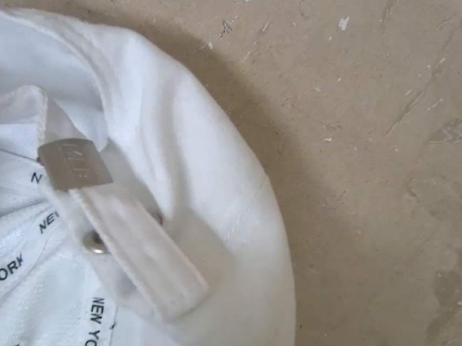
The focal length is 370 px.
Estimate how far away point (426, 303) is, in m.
0.19
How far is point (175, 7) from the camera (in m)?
0.19
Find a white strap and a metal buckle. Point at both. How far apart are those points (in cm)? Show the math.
White strap: at (141, 259), depth ≈ 10.8 cm
Metal buckle: at (76, 164), depth ≈ 12.4 cm
Gap in the image plane ≈ 3.8 cm
Depth gap = 12.4 - 10.8 = 1.6 cm
Straight-line distance = sqrt(gap in the image plane^2 + depth gap^2) = sqrt(3.8^2 + 1.6^2) = 4.1 cm
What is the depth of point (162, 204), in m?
0.13
